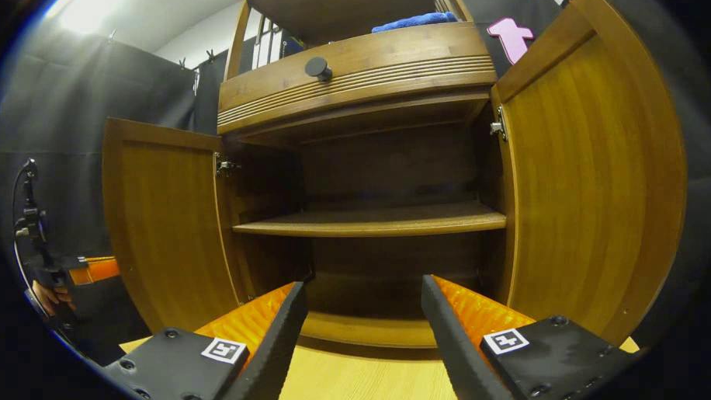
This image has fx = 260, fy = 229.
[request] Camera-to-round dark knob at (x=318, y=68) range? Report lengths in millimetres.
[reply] 355mm.
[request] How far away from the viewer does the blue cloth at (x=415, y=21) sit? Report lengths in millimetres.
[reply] 352mm.
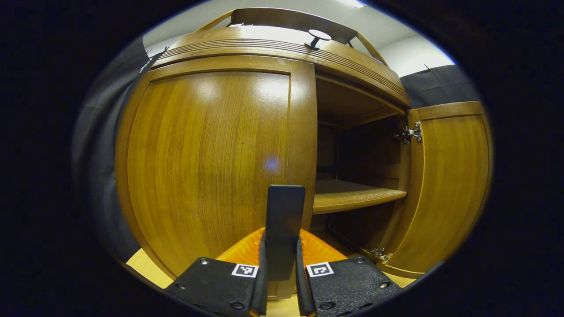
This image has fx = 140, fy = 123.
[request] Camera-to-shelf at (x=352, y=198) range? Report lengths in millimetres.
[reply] 212mm.
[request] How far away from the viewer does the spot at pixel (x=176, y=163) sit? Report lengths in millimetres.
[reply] 126mm.
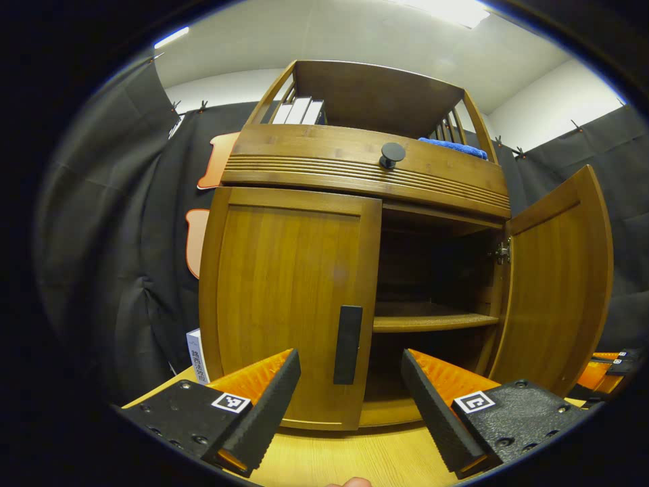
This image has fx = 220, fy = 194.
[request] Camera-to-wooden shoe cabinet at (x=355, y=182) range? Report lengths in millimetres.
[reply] 327mm.
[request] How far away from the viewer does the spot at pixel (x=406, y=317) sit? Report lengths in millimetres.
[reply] 371mm.
